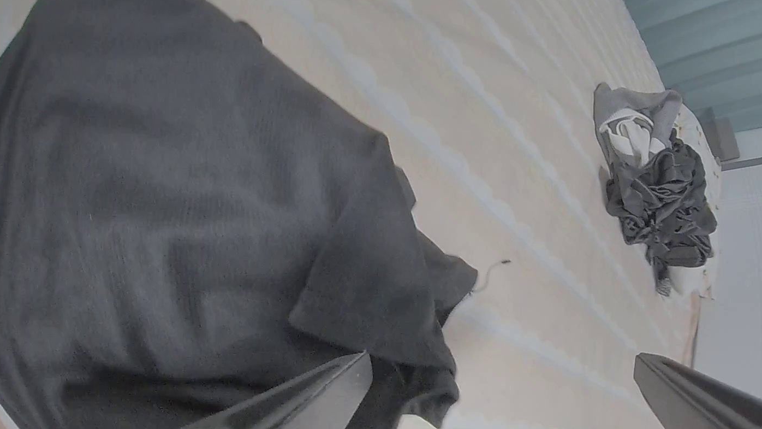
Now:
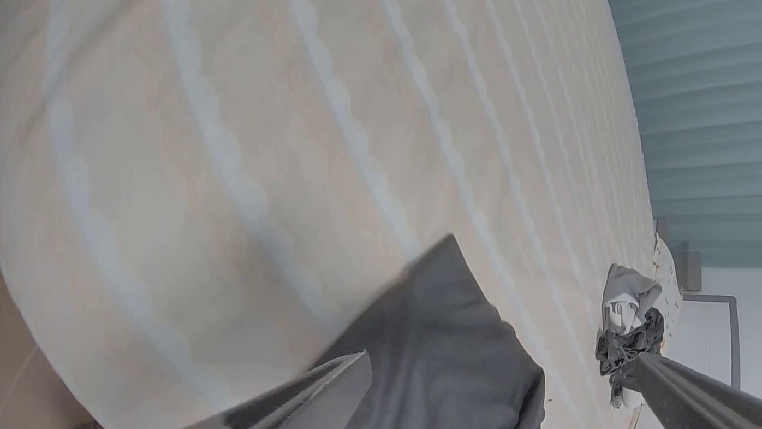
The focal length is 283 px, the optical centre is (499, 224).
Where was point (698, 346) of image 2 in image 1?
[752, 215]
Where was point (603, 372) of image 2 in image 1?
[629, 238]
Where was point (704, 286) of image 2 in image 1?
[742, 152]
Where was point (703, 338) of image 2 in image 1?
[756, 205]
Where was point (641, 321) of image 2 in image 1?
[663, 143]
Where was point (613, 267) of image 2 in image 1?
[601, 87]
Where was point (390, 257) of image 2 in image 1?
out of view
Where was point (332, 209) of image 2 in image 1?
out of view
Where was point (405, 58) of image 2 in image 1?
out of view
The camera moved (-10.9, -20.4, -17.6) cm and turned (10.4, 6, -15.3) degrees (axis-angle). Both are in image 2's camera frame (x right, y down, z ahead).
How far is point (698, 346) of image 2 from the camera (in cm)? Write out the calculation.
In image 1: (752, 215)
Lens distortion: too large to triangulate
Depth by eye ≈ 115.7 cm
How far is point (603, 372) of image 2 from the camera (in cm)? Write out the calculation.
In image 1: (629, 238)
Lens distortion: too large to triangulate
Depth by eye ≈ 60.0 cm
